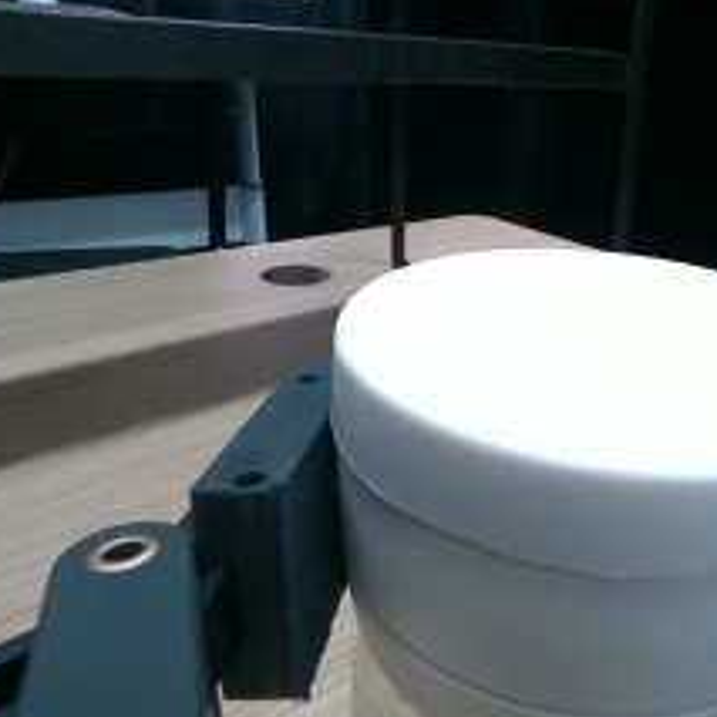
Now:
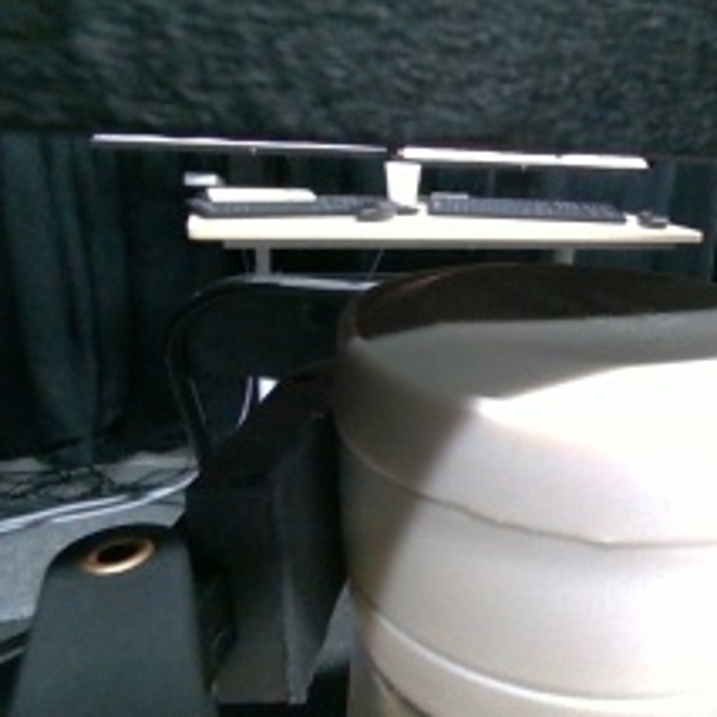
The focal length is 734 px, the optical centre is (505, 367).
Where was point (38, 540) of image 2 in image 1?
out of view
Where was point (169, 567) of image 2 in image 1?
on the gripper
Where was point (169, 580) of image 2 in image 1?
on the gripper
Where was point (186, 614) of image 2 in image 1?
on the gripper
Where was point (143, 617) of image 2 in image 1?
on the gripper
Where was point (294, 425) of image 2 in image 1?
on the gripper
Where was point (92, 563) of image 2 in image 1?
on the gripper
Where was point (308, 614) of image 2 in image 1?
on the gripper
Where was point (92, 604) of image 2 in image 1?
on the gripper
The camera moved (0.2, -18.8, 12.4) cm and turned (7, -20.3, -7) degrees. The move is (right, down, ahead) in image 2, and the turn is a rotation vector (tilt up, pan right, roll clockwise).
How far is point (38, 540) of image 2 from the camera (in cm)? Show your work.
Match in image 1: out of view, so can't triangulate
Estimated depth ≈ 172.1 cm
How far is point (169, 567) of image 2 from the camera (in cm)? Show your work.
Match in image 1: it moves with the camera, so can't triangulate
Estimated depth ≈ 6.5 cm
